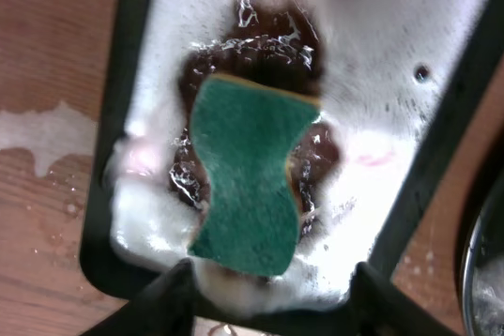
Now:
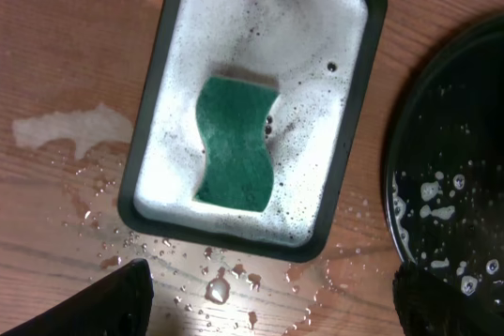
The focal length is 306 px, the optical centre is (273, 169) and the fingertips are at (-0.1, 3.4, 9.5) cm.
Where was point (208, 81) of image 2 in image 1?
[208, 86]
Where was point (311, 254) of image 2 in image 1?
[343, 334]
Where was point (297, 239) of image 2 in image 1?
[326, 303]
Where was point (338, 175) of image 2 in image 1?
[398, 233]
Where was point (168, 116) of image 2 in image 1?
[148, 132]
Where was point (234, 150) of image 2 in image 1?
[243, 197]
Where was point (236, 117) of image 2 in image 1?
[249, 148]
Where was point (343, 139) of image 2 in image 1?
[417, 187]
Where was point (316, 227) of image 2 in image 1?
[356, 292]
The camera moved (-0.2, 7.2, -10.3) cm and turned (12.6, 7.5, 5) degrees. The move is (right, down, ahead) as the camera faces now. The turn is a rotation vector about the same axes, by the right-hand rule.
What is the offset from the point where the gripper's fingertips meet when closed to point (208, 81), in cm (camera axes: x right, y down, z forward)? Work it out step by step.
Match in image 1: (208, 86)
Lens distortion: small
With the camera's turn undone = (208, 86) rotated by (-12.6, -7.5, -5) degrees = (163, 161)
Parallax in y = 161 - 81 = 80 px
Pixels from centre = 161 - 169 = -8 px
Depth = (focal length · move down - pixels from centre · move ahead) / parallax = (306 · 7.2 - (-8) · (-10.3)) / 80 = (2203.2 - 82.4) / 80 = 2120.8 / 80 = 26.5 cm
Right of the camera = (x - centre x) · depth / focal length = (208 - 273) · 26.5 / 306 = -5.6 cm
Down from the camera = (y - centre y) · depth / focal length = (81 - 169) · 26.5 / 306 = -7.6 cm
Offset = (right, down, depth) - fingertips = (-5.6, -7.6, 26.5) - (-0.1, 3.4, 9.5) = (-5.5, -11.0, 17.0) cm
Is that point where the fingertips would close? no
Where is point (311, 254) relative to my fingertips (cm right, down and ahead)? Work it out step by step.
Match in image 1: (343, 334)
Lens distortion: small
With the camera's turn undone = (343, 334) rotated by (-12.6, -7.5, -5) degrees = (328, 422)
Parallax in y = 422 - 254 = 168 px
Pixels from centre = 422 - 169 = 253 px
Depth = (focal length · move down - pixels from centre · move ahead) / parallax = (306 · 7.2 - 253 · (-10.3)) / 168 = (2203.2 - (-2605.9)) / 168 = 4809.1 / 168 = 28.6 cm
Right of the camera = (x - centre x) · depth / focal length = (311 - 273) · 28.6 / 306 = 3.6 cm
Down from the camera = (y - centre y) · depth / focal length = (254 - 169) · 28.6 / 306 = 7.9 cm
Offset = (right, down, depth) - fingertips = (3.6, 7.9, 28.6) - (-0.1, 3.4, 9.5) = (3.7, 4.5, 19.1) cm
Is that point where the fingertips would close? no
